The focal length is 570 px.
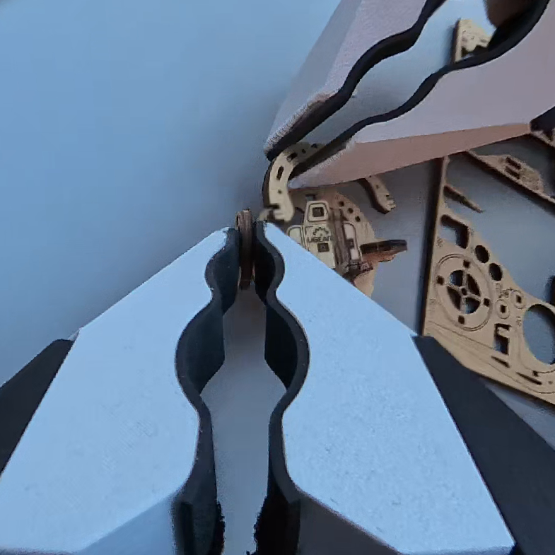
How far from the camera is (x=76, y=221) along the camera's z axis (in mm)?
157

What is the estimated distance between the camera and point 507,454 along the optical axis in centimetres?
7.6

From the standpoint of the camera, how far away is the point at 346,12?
0.489 feet

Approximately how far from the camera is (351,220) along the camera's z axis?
0.16m

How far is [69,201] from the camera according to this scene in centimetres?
15.8

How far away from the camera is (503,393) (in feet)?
0.72

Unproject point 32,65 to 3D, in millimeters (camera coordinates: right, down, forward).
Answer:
(-72, -62, 163)

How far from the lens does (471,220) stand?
0.786 feet

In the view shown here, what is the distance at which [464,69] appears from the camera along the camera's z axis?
145mm

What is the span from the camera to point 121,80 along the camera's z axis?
0.18 m
